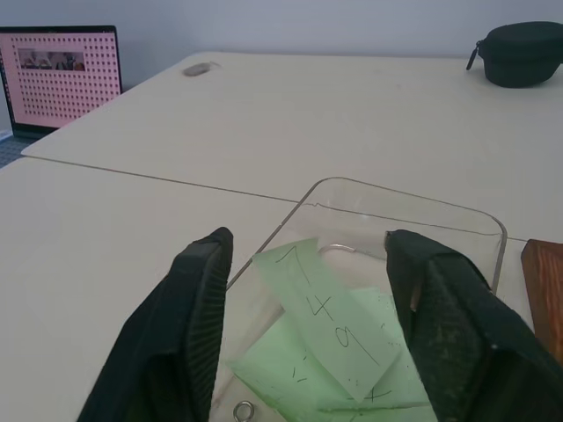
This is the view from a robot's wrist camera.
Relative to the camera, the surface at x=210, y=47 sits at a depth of thirty-one inches.
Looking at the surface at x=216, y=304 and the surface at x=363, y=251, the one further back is the surface at x=363, y=251.
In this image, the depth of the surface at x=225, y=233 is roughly four inches.
